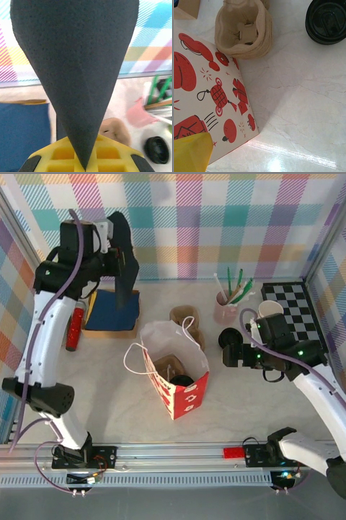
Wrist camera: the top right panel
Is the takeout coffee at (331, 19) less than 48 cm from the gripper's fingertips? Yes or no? yes
